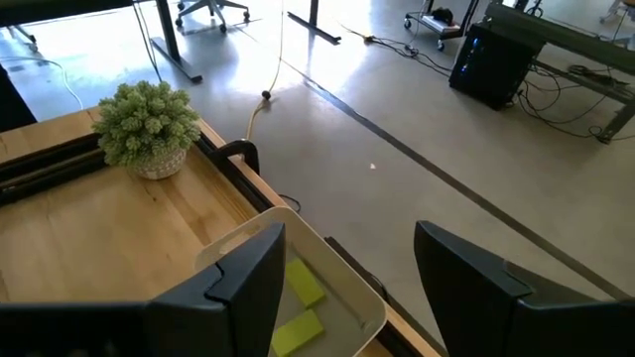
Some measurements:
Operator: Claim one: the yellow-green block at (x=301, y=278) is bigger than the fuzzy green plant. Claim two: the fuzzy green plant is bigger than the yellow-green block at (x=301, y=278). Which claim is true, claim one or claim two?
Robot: Claim two.
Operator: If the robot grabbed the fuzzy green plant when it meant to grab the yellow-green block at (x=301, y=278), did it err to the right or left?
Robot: Left.
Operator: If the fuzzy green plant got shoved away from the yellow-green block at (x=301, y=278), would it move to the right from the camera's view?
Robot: No.
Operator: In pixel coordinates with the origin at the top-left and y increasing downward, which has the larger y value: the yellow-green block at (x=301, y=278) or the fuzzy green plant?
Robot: The yellow-green block.
